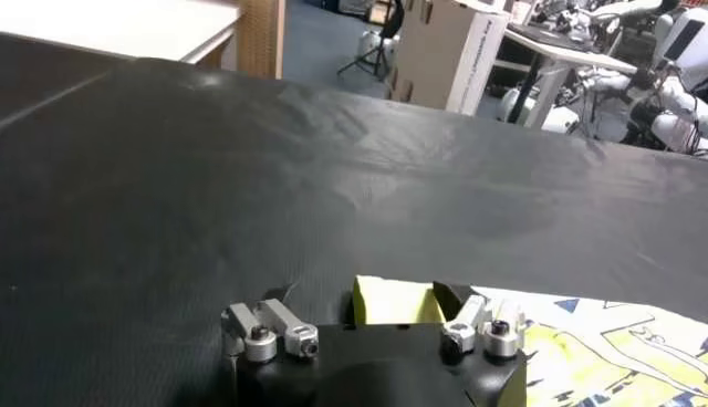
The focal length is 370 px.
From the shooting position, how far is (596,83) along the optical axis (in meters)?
1.987

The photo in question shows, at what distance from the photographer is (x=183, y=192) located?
0.926 feet

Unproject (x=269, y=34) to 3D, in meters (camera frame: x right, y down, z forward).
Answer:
(-0.220, -0.438, 0.934)

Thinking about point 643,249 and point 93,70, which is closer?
point 643,249

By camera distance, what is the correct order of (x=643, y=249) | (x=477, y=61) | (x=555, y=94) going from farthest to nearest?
(x=555, y=94) > (x=477, y=61) > (x=643, y=249)

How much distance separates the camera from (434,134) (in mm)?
464

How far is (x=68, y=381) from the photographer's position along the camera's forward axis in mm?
161

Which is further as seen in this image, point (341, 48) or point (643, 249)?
point (341, 48)

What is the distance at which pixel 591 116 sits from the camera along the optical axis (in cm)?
363.5

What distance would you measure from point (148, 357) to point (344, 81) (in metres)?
3.166

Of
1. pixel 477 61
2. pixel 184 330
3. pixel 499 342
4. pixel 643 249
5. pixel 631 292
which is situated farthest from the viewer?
pixel 477 61

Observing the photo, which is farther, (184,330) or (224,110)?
(224,110)

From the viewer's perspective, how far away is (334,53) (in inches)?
148.83

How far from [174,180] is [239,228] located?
78 millimetres

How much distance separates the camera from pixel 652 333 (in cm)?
23.3

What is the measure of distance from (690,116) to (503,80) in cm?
238.5

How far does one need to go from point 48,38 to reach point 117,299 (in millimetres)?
499

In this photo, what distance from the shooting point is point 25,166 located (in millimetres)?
271

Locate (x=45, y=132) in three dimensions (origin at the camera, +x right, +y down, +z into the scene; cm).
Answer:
(-26.7, -6.3, 31.2)

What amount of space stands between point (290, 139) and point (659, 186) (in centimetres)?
47.8

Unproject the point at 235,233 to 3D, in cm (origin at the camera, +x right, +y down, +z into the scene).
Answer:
(-8.5, 2.1, 25.7)

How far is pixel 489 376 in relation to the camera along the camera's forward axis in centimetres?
13.8

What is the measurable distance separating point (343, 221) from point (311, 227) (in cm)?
2.7
